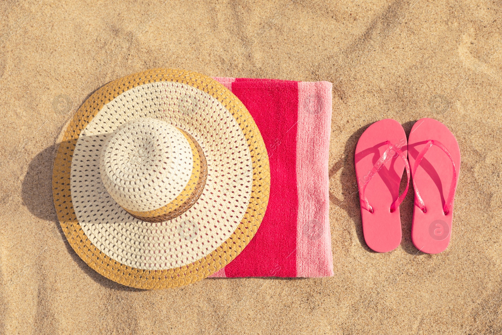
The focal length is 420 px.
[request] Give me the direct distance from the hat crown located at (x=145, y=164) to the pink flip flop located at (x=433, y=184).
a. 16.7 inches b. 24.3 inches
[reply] b
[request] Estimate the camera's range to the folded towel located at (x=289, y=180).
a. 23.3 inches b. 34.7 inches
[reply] b
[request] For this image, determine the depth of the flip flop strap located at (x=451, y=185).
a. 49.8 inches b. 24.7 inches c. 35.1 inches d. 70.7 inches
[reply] c
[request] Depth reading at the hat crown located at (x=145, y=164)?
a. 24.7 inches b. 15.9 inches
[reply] a
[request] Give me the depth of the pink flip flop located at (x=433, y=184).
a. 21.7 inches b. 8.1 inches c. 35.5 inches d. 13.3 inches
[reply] c
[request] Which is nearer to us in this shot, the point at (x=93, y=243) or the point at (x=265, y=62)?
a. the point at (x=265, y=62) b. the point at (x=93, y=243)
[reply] b
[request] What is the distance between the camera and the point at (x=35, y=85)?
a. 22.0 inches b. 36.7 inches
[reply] b
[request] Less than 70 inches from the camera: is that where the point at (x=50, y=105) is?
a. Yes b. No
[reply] a
